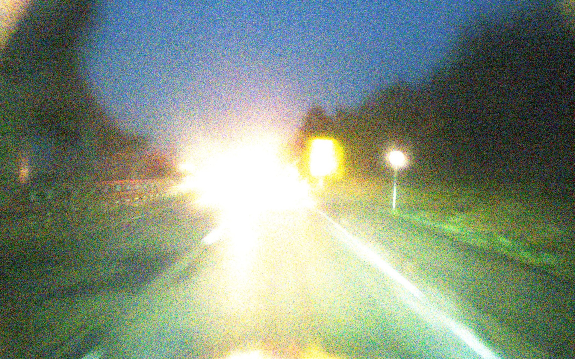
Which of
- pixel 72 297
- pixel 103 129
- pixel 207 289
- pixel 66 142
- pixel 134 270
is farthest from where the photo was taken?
pixel 66 142

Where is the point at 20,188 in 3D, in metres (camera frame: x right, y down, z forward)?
(-6.23, 0.26, 11.09)

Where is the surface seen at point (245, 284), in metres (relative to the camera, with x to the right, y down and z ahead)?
(-0.66, 1.46, 6.84)

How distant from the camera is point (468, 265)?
7.70 m

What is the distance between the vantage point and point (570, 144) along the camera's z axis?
14.9 meters

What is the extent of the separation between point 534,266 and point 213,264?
550 cm

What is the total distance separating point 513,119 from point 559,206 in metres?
7.90

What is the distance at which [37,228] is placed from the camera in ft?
36.9

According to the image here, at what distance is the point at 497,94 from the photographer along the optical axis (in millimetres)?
20312

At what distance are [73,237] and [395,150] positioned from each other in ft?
48.6

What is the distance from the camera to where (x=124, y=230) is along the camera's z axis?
1340 centimetres

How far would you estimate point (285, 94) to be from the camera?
55.8m

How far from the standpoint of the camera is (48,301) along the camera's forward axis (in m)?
5.89

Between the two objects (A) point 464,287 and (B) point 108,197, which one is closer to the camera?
(A) point 464,287

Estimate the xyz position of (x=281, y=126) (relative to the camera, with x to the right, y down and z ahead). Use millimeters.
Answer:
(-1197, -5566, 56262)

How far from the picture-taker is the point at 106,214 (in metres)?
16.2

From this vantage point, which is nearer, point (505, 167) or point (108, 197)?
point (108, 197)

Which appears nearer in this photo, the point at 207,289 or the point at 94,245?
the point at 207,289

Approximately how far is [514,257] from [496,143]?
42.8 ft

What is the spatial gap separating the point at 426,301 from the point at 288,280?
2.06m

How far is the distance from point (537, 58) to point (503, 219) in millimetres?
10204

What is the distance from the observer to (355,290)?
6628mm

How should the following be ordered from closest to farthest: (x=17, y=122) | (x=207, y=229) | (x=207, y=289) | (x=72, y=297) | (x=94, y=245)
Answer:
(x=72, y=297)
(x=207, y=289)
(x=94, y=245)
(x=17, y=122)
(x=207, y=229)
